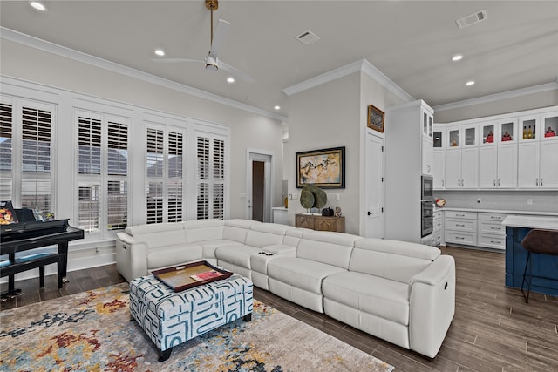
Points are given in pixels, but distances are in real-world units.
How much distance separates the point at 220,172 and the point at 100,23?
3.33 m

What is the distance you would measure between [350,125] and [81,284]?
4.61 meters

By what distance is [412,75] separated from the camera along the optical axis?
187 inches

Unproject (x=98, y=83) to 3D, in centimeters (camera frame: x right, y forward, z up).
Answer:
(-295, 435, 168)

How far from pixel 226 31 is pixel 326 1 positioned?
119 centimetres

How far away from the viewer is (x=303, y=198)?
4629 mm

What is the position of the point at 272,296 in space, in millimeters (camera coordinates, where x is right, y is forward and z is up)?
(-78, 3203, -1327)

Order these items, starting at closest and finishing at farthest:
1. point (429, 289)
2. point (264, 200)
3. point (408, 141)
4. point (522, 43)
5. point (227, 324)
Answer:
point (429, 289) → point (227, 324) → point (522, 43) → point (408, 141) → point (264, 200)

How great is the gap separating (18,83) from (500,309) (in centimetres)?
660

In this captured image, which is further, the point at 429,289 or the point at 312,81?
the point at 312,81

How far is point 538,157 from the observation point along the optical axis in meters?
5.12

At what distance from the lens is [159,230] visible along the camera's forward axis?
4363mm

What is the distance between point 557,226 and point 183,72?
5748 mm

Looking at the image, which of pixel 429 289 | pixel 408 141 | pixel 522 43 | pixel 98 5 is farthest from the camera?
pixel 408 141

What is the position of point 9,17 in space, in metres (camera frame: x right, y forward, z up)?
(-3.28, 3.25, 2.05)

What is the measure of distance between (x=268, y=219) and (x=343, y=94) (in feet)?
12.5

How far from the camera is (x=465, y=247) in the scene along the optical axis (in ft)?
19.0

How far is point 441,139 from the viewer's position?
6.21m

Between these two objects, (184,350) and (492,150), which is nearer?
(184,350)

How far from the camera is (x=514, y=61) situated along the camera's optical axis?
423 cm

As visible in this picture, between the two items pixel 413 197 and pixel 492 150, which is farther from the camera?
pixel 492 150

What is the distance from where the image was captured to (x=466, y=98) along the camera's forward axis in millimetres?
6012

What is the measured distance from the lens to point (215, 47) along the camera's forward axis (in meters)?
2.81
